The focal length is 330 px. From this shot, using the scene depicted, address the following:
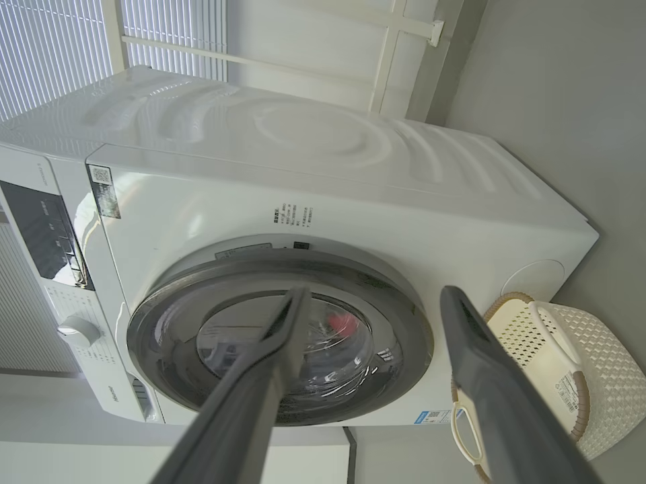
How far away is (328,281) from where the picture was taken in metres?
0.41

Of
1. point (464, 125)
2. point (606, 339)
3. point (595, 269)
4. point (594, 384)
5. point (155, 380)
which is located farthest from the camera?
point (464, 125)

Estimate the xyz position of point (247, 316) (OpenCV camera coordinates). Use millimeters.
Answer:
(-112, 112, 510)

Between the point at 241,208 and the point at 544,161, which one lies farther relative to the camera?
the point at 544,161

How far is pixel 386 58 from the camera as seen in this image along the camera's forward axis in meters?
1.00

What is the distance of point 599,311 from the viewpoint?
44.5 centimetres

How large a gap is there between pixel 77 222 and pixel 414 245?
1.343ft

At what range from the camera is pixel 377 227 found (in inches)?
16.53

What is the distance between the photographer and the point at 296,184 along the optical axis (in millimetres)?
403

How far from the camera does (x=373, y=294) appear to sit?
0.43 meters

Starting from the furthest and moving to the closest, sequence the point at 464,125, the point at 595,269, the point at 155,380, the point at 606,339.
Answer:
the point at 464,125 → the point at 155,380 → the point at 595,269 → the point at 606,339

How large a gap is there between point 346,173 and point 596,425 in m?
0.42

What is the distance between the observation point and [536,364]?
544 mm

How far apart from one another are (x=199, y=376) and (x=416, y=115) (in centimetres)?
96.6

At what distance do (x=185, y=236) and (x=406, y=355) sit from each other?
36.6cm

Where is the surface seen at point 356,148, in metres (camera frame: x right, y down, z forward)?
(0.053, -0.149, 0.529)

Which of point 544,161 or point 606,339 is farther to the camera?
point 544,161

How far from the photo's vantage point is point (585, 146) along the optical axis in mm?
498

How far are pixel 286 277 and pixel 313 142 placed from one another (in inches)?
8.93

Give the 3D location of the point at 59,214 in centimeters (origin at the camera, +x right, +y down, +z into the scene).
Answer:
(-30.2, -3.2, 41.1)

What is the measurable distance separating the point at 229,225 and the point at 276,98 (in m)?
0.36

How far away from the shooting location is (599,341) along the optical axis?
0.38m

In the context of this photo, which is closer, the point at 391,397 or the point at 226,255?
the point at 226,255
